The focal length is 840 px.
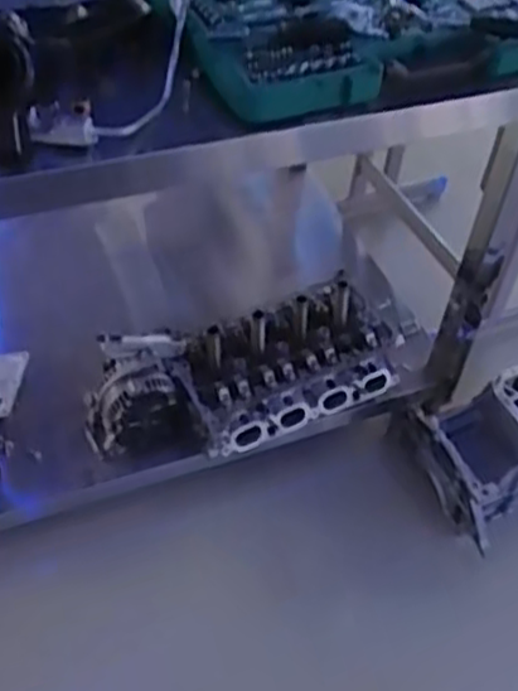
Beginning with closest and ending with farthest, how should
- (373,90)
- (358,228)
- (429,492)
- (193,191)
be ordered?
(373,90)
(429,492)
(193,191)
(358,228)

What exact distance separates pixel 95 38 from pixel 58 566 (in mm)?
1027

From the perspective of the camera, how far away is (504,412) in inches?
60.55

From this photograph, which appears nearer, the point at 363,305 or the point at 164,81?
the point at 164,81

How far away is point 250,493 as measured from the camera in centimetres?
164.8

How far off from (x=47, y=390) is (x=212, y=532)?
42.9cm

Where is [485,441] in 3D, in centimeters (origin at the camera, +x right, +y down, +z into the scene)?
(41.1, 17.4, 154.0)

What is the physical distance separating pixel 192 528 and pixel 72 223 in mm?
639

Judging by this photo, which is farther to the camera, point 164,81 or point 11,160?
point 164,81

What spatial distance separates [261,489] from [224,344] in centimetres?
31.2

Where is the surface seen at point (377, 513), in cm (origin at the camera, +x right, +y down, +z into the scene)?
(22.7, 32.1, 163.9)

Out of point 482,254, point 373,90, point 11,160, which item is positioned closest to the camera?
point 11,160

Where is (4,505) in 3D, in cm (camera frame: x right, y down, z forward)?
(-41.4, 25.8, 139.5)

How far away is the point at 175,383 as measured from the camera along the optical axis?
4.756 feet

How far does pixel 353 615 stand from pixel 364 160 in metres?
0.97

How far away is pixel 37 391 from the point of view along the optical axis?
151.8 cm

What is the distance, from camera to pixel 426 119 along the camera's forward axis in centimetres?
108.2

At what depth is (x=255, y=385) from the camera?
145.6 cm

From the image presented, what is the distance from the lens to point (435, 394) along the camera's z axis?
1.65 m

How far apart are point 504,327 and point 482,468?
43.6 centimetres

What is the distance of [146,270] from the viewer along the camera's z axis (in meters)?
1.91

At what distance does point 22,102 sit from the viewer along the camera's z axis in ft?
2.99
